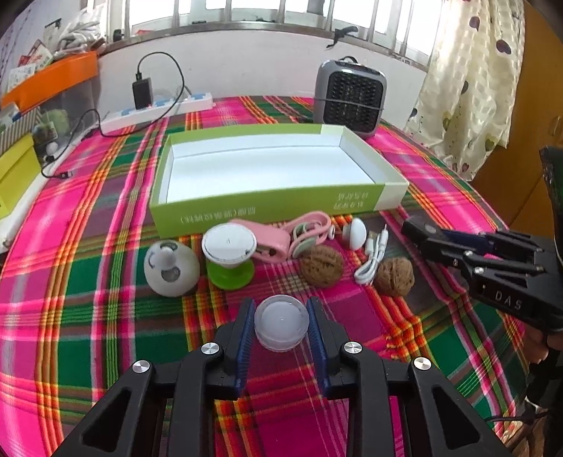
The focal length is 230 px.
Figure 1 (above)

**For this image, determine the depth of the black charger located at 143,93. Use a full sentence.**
The black charger located at 143,93 appears at a camera distance of 0.358 m.

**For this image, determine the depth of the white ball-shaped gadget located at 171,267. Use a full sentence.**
The white ball-shaped gadget located at 171,267 appears at a camera distance of 0.136 m.

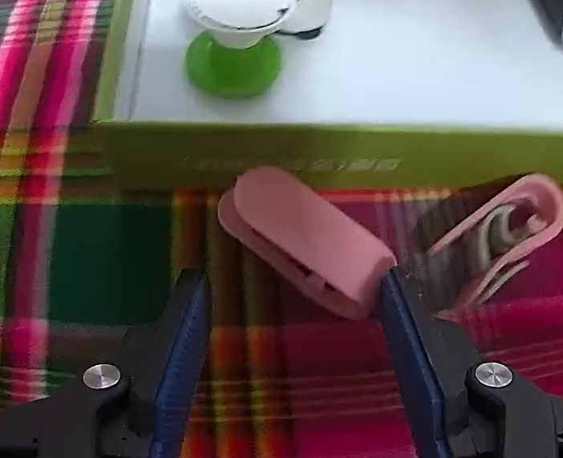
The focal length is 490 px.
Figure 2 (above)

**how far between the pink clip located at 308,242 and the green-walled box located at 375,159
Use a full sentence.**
Between the pink clip located at 308,242 and the green-walled box located at 375,159, the distance is 0.031 m.

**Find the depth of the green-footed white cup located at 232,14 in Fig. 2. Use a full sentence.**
Measured from the camera, the green-footed white cup located at 232,14 in Fig. 2 is 0.130 m away.

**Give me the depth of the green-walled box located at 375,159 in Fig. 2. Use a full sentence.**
The picture puts the green-walled box located at 375,159 in Fig. 2 at a depth of 0.131 m.

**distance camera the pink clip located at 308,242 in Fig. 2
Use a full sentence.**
Looking through the camera, the pink clip located at 308,242 in Fig. 2 is about 0.120 m away.

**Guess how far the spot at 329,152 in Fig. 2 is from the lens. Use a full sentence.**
Measured from the camera, the spot at 329,152 in Fig. 2 is 0.126 m away.

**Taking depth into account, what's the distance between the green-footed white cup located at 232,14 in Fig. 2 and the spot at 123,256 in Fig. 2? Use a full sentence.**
The straight-line distance between the green-footed white cup located at 232,14 in Fig. 2 and the spot at 123,256 in Fig. 2 is 0.076 m.

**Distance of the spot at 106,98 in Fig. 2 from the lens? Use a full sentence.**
The distance from the camera to the spot at 106,98 in Fig. 2 is 0.115 m.

